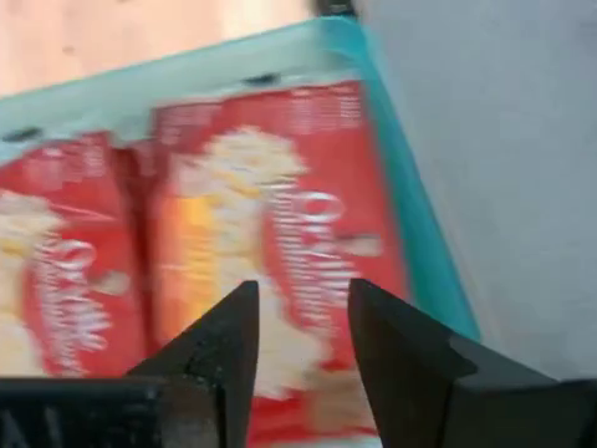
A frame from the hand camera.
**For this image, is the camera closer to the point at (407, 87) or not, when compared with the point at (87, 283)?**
no

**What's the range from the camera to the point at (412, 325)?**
7.8 centimetres

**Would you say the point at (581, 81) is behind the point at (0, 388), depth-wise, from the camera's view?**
yes

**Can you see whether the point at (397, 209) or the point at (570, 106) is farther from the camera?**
the point at (570, 106)

